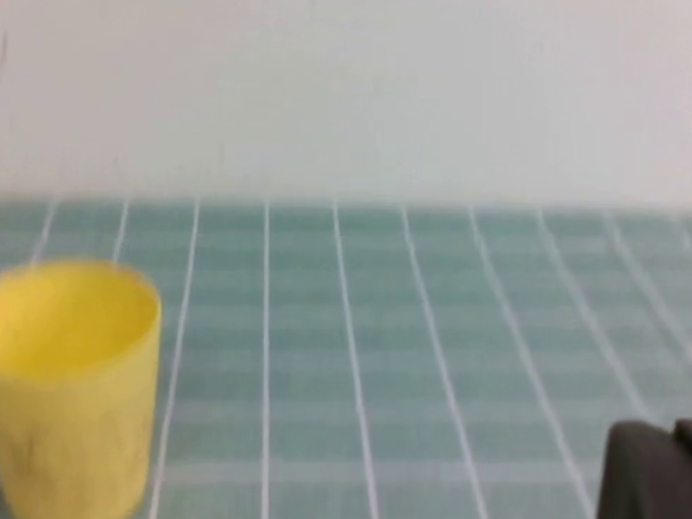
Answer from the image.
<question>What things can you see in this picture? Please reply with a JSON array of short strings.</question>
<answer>["yellow cup", "green surface with a white grid", "white wall or backdrop", "dark gripper tip"]</answer>
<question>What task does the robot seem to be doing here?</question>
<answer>The task isn't clear from this photo alone, but it may involve the yellow cup on the gridded surface.</answer>
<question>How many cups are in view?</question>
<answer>There is one cup in view.</answer>
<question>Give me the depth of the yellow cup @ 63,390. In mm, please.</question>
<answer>I'd estimate 319 mm.</answer>
